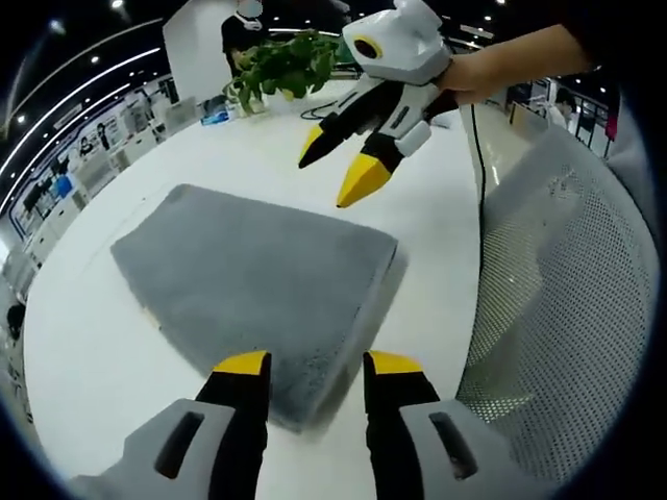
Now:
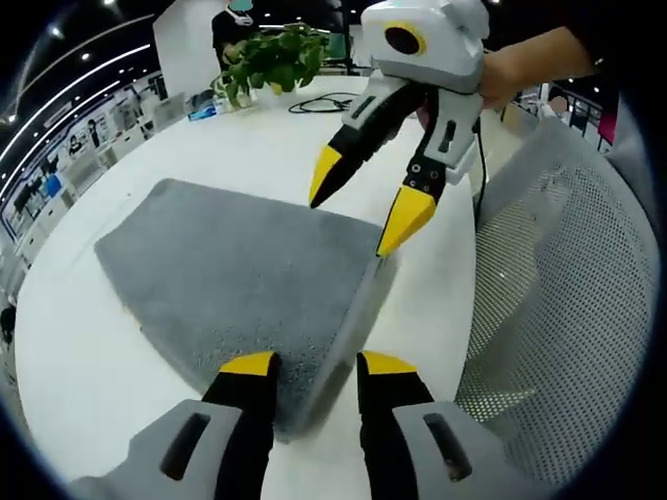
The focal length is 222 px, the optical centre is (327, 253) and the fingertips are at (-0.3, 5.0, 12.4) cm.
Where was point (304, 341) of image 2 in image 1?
[315, 340]
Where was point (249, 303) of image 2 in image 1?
[266, 305]
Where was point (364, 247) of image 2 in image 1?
[373, 253]
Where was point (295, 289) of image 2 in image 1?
[307, 291]
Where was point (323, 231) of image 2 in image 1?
[334, 238]
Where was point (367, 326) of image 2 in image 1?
[375, 327]
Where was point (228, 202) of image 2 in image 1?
[243, 208]
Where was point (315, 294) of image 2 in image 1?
[327, 296]
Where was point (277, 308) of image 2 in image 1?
[290, 310]
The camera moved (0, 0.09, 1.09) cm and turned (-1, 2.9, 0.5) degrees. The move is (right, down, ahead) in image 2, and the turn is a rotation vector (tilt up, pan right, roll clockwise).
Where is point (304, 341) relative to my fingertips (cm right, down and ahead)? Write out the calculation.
Same point in image 1: (315, 340)
Lens distortion: small
Corrected for the turn = (315, 340) rotated by (1, -2.9, -0.5) degrees = (305, 336)
Parallax in y = 336 - 341 = -5 px, too small to triangulate
Estimated depth ~ 13.3 cm
Right of the camera ~ -1.5 cm
Down from the camera ~ 5.6 cm
Offset = (right, down, depth) - fingertips = (-1.5, 5.6, 13.3) - (-0.3, 5.0, 12.4) = (-1.2, 0.6, 0.9) cm
Between the fingers? maybe
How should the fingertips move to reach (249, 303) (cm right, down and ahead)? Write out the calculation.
Same point in image 1: (266, 305)
Lens distortion: small
Corrected for the turn = (266, 305) rotated by (1, -2.9, -0.5) degrees = (254, 302)
Parallax in x = 254 - 249 = 5 px, too small to triangulate
Estimated depth ~ 15.2 cm
Right of the camera ~ -5.7 cm
Down from the camera ~ 3.6 cm
Offset = (right, down, depth) - fingertips = (-5.7, 3.6, 15.2) - (-0.3, 5.0, 12.4) = (-5.4, -1.4, 2.8) cm
Between the fingers? no
